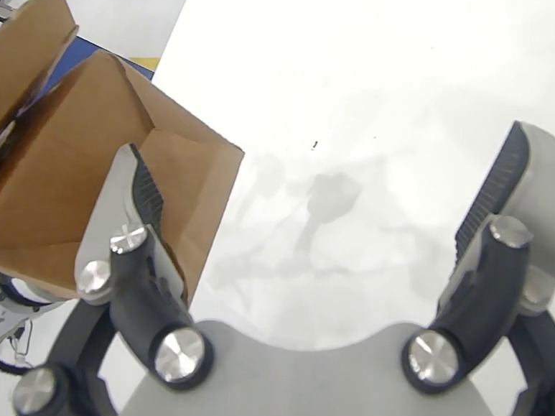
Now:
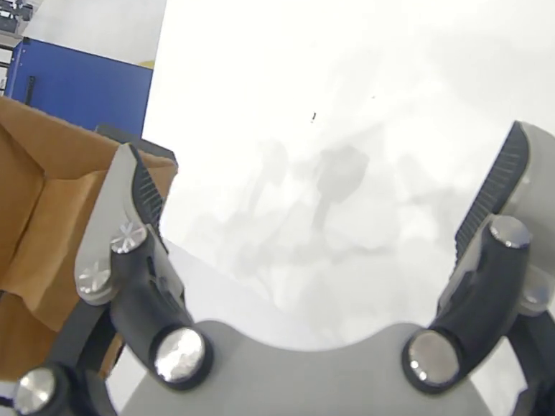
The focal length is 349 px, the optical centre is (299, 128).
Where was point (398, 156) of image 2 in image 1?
[392, 190]
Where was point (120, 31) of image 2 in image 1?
[114, 23]
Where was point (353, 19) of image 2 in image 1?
[368, 60]
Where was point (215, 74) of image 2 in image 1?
[221, 84]
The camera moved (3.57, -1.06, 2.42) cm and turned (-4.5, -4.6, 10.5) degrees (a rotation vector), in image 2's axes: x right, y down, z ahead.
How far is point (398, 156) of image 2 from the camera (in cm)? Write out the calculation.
Match in image 1: (392, 190)
Lens distortion: small
Without the rotation = (392, 190) rotated by (4.5, 4.6, -10.5) degrees = (429, 143)
Shift in x = 429 - 398 = 31 px
Pixels from centre = 429 - 299 = 130 px
Depth = (focal length · move right - pixels from centre · move ahead) / shift = (349 · 3.57 - 130 · 2.42) / 31 = (1245.93 - 314.6) / 31 = 931.33 / 31 = 30.0 cm
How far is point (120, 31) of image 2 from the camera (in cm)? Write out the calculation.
Match in image 1: (114, 23)
Lens distortion: too large to triangulate
Depth by eye ≈ 328.9 cm
